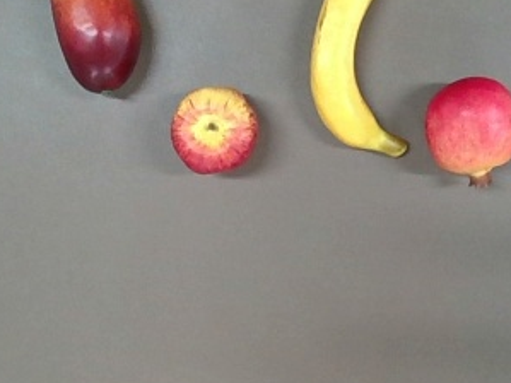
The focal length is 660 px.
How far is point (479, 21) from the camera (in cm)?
55.9
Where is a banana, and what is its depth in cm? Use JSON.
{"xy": [346, 31], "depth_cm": 52.7}
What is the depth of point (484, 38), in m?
0.562
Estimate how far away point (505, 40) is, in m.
0.561
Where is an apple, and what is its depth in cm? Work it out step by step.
Pixel: (214, 129)
Edges: (171, 130), (258, 130)
Size in the image = 258 - 171 = 87 px
Real size: about 6.9 cm
Distance = focal length * real size / size in the image = 660 * 6.9 / 87 = 52.3 cm
